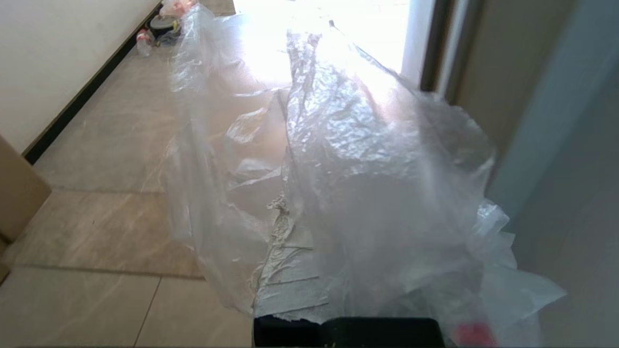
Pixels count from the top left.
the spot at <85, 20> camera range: 1349 mm.
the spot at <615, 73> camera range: 329 mm.
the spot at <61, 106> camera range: 1237 mm.
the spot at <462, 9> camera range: 322 mm.
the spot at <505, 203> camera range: 494 mm.
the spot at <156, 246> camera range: 866 mm.
